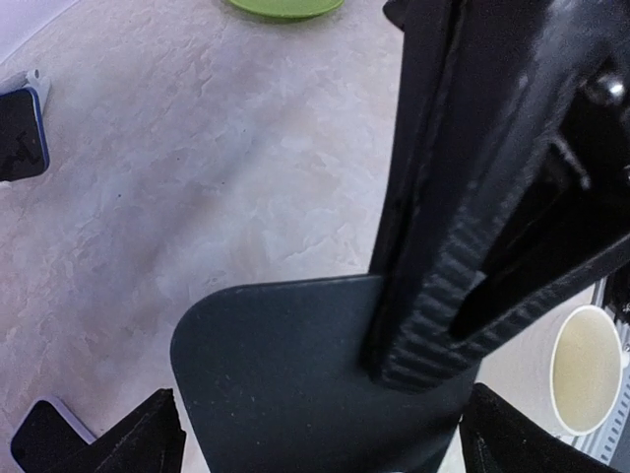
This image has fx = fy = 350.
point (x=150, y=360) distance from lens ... 8.3 in
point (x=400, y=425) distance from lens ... 2.7 in
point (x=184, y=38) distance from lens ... 11.8 in
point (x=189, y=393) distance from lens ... 2.2 in
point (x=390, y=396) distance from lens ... 2.6 in
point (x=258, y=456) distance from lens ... 2.4 in
